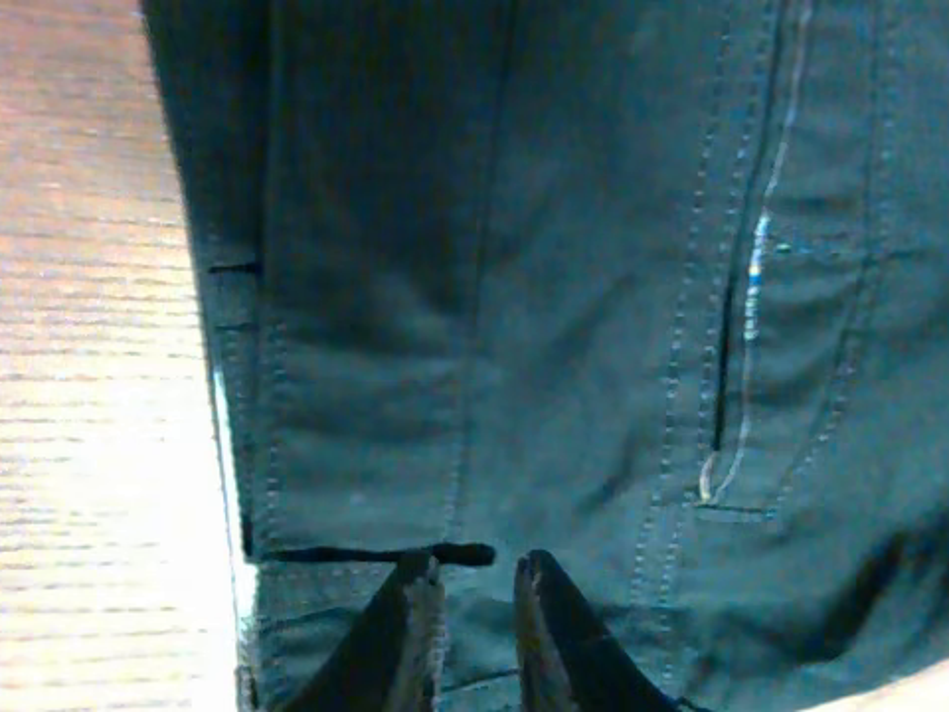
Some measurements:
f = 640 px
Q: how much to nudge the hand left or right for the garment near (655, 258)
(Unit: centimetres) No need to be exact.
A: 4 right
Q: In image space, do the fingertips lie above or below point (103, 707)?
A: above
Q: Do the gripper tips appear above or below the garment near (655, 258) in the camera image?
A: below
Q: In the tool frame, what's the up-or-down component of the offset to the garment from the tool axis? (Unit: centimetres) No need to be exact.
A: 3 up
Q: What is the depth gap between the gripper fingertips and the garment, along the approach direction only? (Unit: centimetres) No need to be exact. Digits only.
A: 7
